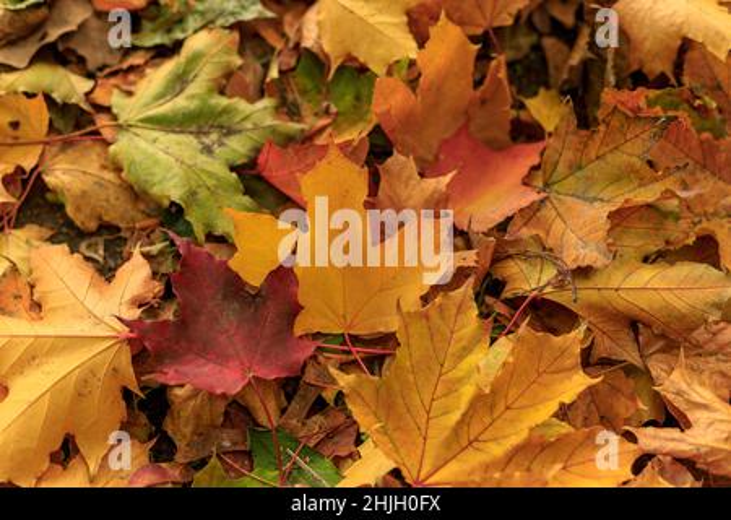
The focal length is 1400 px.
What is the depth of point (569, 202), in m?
0.747
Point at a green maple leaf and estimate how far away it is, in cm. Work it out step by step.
Position in the image: (194, 134)
Opposite edges: (195, 34), (195, 234)
Size in the image = 234 - 34 = 200 px
True size ~ 11.1 cm
Distance from the camera = focal length * true size / size in the image = 1400 * 11.1 / 200 = 77.7 cm
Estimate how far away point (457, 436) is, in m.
0.654
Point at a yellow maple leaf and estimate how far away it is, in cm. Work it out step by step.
Position in the image: (452, 394)
Opposite edges: (361, 423), (579, 355)
Size in the image = sqrt((579 - 361)**2 + (423 - 355)**2) = 228 px
True size ~ 10.6 cm
Distance from the camera = focal length * true size / size in the image = 1400 * 10.6 / 228 = 65.1 cm
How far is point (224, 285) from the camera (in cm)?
69.3
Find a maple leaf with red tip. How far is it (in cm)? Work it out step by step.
Position in the image: (224, 327)
Opposite edges: (127, 324), (315, 345)
Size in the image = sqrt((315 - 127)**2 + (345 - 324)**2) = 189 px
True size ~ 9.3 cm
Distance from the camera = focal length * true size / size in the image = 1400 * 9.3 / 189 = 68.9 cm
